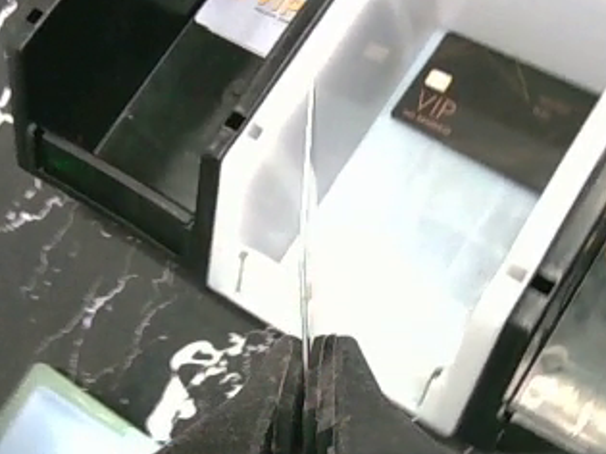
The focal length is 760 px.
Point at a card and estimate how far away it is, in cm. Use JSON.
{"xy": [510, 116], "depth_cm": 35.1}
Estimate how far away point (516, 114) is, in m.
0.35
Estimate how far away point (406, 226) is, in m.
0.35
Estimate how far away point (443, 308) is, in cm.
33.2
